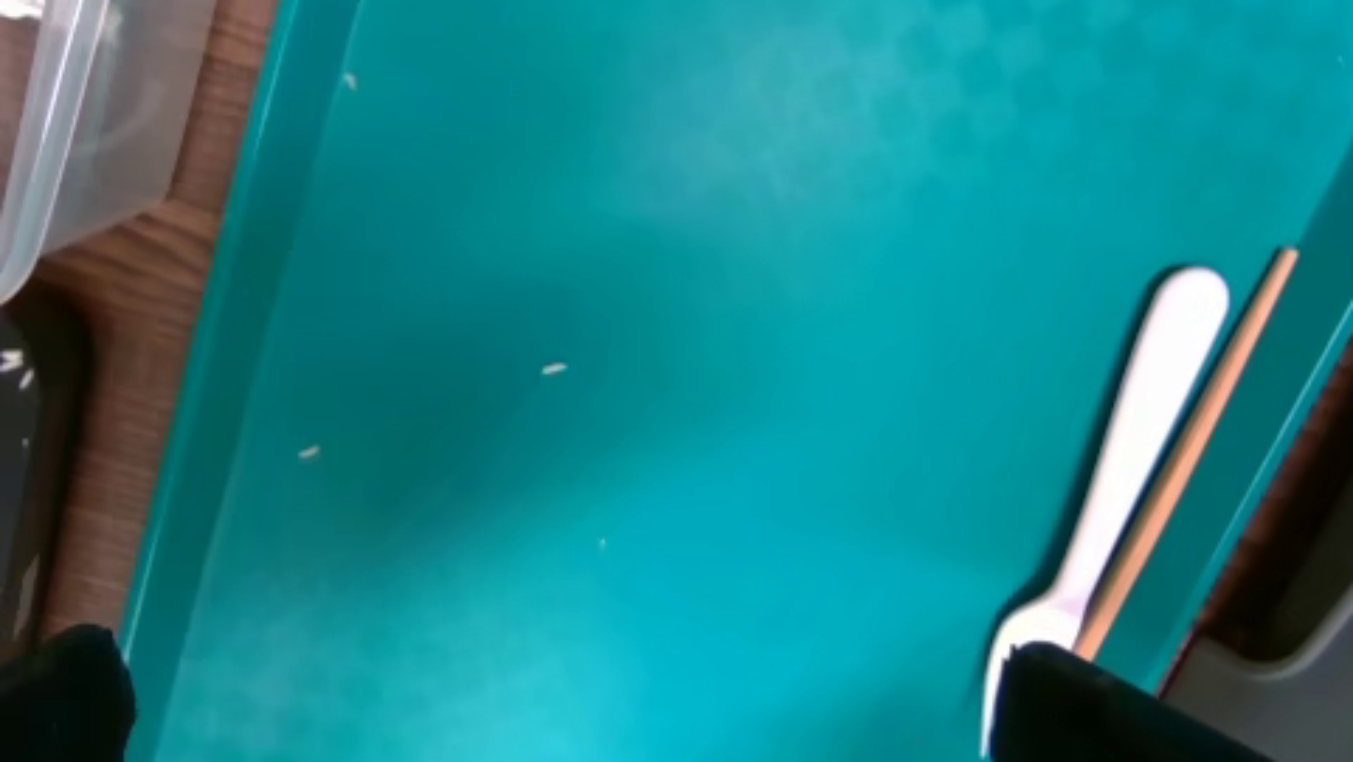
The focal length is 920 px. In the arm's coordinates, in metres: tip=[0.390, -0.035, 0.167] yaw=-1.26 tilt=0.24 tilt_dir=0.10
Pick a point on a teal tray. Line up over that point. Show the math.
Teal tray: at (766, 130)
Going straight down, the gripper lands at: (530, 343)
Offset right in the image ~ 0.064 m
Offset up in the image ~ 0.059 m
Image right, in the arm's axes = (cos(yaw), sin(yaw)) = (cos(-1.26), sin(-1.26)) = (0.306, -0.952)
Image up, in the arm's axes = (-sin(yaw), cos(yaw)) = (0.952, 0.306)
Move = offset right * image right + offset up * image up = 0.064 * (0.306, -0.952) + 0.059 * (0.952, 0.306) = (0.076, -0.043) m
New position = tip + move = (0.390, -0.035) + (0.076, -0.043) = (0.466, -0.078) m
Length of the move = sqrt(0.076**2 + (-0.043)**2) = 0.087 m
Already lined up (within 0.02 m)? 0.087 >= 0.02, so no
